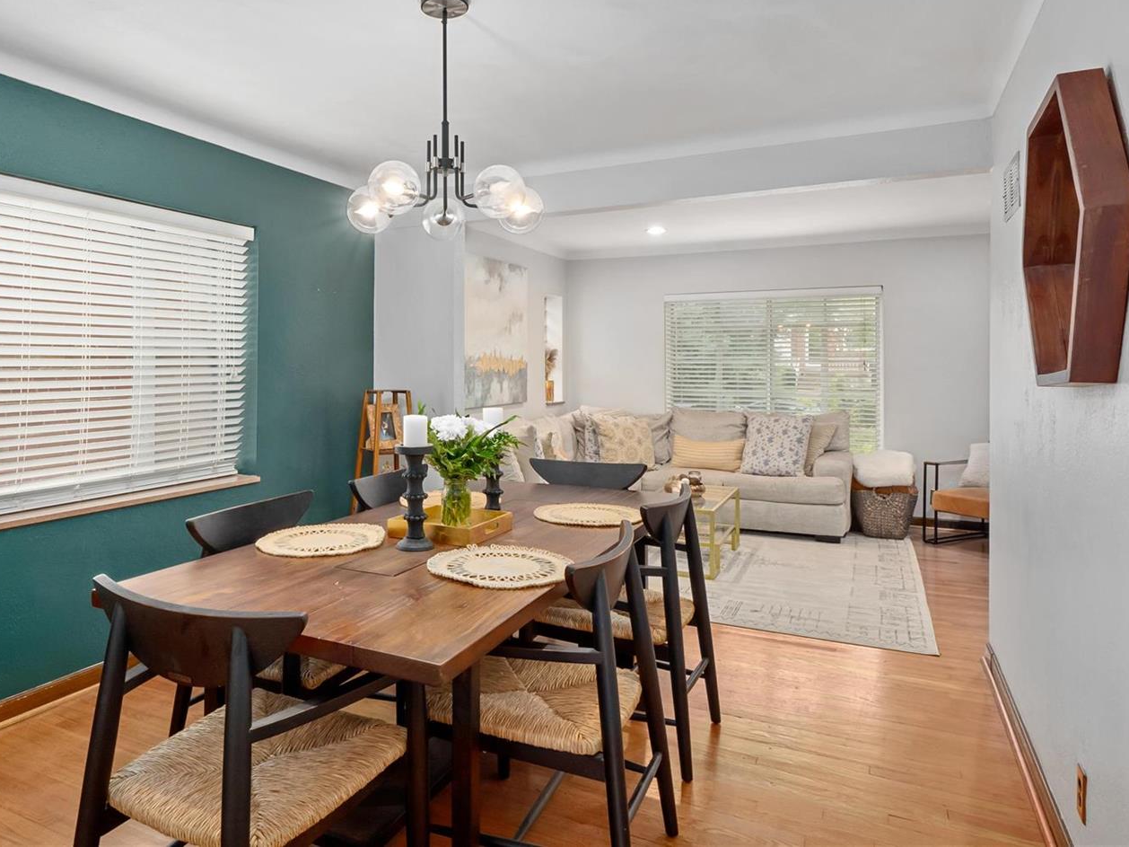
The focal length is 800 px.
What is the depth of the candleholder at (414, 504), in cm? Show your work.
Endpoints: (414, 445), (414, 551)
True size ~ 29.3 cm
Apparent size = 551 - 445 = 106 px
Depth = focal length * true size / apparent size = 800 * 29.3 / 106 = 221.1 cm
